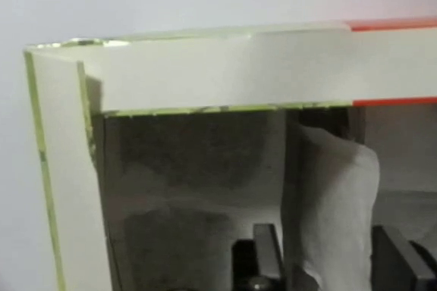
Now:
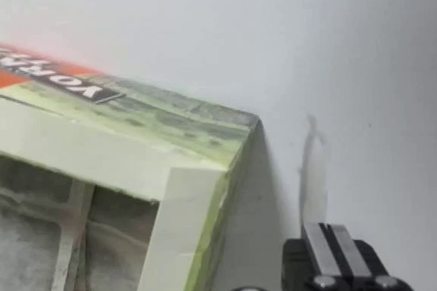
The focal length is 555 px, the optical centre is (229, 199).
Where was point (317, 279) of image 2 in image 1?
on the gripper
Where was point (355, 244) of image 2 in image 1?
on the gripper
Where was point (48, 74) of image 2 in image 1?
out of view
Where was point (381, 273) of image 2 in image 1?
on the gripper
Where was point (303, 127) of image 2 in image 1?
out of view
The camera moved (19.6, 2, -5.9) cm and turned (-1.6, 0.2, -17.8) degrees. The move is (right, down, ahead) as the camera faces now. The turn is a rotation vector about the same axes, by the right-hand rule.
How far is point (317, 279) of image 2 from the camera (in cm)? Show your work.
Same point in image 1: it moves with the camera, so can't triangulate
Estimated depth: about 13.1 cm
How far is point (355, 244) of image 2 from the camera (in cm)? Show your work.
Same point in image 1: it moves with the camera, so can't triangulate
Estimated depth: about 15.5 cm
